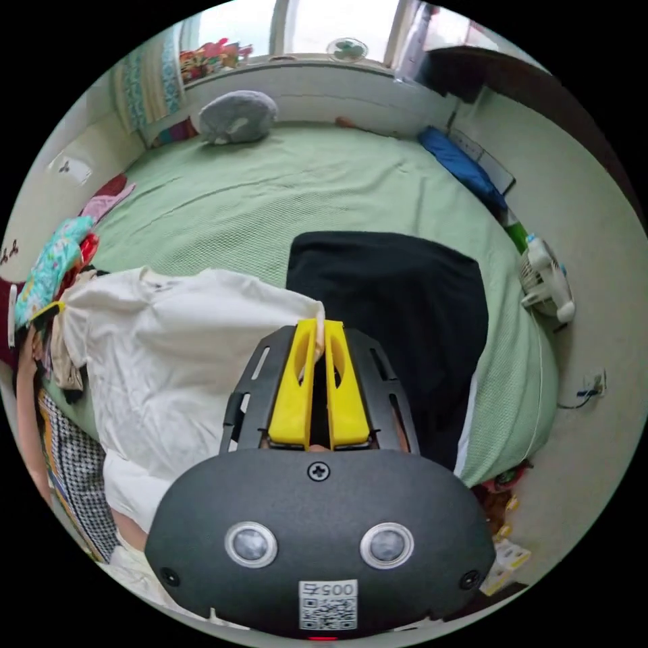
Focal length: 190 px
Which is closer to where the photo was taken from, the surface at (460, 345) or the surface at (337, 175)? the surface at (460, 345)
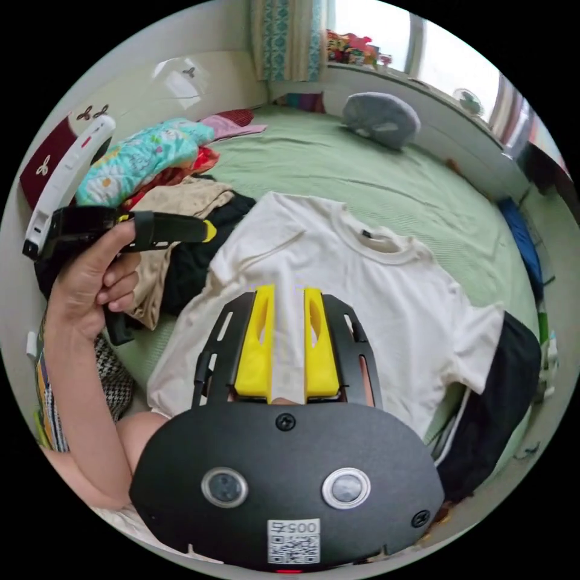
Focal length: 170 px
Which is closer to where the photo was taken from, the surface at (274, 176) or the surface at (251, 271)? the surface at (251, 271)
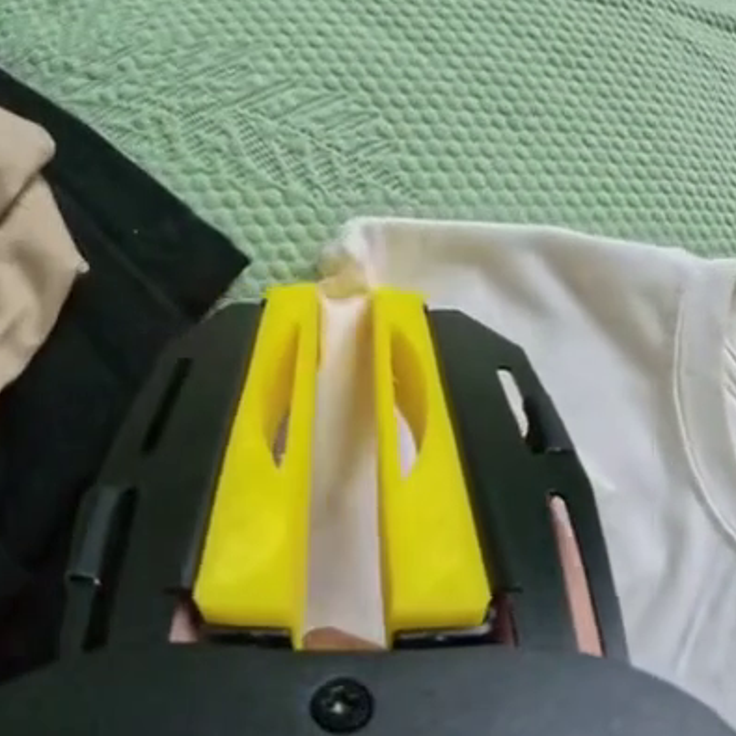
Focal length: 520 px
Which is closer to where the photo was taken from, the surface at (269, 697) or the surface at (325, 62)? the surface at (269, 697)
